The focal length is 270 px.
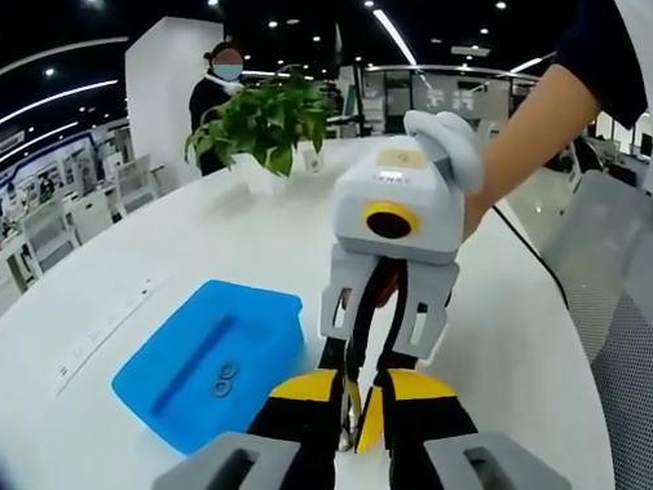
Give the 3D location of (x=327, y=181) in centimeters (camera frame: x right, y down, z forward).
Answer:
(0.2, -18.6, 78.7)

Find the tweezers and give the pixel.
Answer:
(351,406)

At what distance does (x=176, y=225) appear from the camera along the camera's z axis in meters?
0.62

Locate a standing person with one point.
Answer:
(219,84)

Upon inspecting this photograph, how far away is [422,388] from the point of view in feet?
0.27

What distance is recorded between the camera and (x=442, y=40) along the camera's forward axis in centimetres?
382.6

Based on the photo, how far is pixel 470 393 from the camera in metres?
0.18

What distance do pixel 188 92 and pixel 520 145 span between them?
3.46m

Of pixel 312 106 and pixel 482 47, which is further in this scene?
pixel 482 47

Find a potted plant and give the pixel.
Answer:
[265,124]

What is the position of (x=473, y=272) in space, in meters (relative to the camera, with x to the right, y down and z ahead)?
(0.192, 0.036, 0.320)

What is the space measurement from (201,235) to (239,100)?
1.185 feet

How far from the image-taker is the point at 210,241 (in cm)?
51.0

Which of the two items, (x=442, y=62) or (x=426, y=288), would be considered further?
(x=442, y=62)

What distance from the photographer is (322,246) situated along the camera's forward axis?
1.432 ft

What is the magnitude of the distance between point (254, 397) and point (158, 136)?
10.919 ft

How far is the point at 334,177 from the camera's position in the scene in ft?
2.67

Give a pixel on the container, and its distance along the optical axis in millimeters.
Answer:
(167,383), 210 millimeters

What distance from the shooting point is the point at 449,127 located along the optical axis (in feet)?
0.40

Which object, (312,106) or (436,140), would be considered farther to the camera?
(312,106)

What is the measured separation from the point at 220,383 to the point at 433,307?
0.655 ft
